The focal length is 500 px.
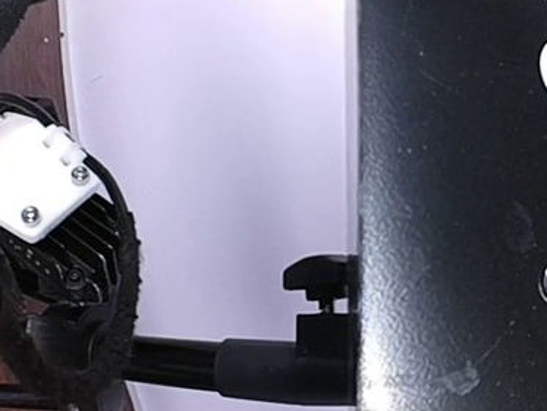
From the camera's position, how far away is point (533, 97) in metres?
0.107

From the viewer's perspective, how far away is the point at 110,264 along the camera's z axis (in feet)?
0.548

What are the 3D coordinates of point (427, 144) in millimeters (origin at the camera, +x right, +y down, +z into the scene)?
(33, -13, 102)

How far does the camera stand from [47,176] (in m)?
0.172

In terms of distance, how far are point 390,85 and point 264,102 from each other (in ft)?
1.742

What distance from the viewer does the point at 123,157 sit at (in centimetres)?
68.7

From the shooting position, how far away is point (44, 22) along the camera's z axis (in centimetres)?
65.9

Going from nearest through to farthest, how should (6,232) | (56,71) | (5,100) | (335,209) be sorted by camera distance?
(6,232), (5,100), (335,209), (56,71)

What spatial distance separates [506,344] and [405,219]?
35 millimetres

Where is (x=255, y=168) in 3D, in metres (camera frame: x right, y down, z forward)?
(-0.022, -0.047, 0.626)

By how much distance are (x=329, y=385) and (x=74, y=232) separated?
0.101 m

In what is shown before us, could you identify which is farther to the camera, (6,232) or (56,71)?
(56,71)

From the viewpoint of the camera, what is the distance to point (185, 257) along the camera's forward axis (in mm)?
655

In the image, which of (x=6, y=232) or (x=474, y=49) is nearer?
(x=474, y=49)

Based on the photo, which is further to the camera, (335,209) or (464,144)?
(335,209)

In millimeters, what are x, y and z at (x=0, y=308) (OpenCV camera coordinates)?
(-51, 18, 82)

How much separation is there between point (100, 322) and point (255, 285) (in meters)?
0.467

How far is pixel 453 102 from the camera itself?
0.105 metres

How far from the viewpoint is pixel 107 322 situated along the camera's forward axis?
0.539 feet

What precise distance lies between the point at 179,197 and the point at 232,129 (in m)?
0.114

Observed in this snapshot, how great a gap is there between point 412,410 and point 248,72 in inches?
22.99

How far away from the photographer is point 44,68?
0.650m

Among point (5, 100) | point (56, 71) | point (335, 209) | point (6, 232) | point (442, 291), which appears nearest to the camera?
point (442, 291)
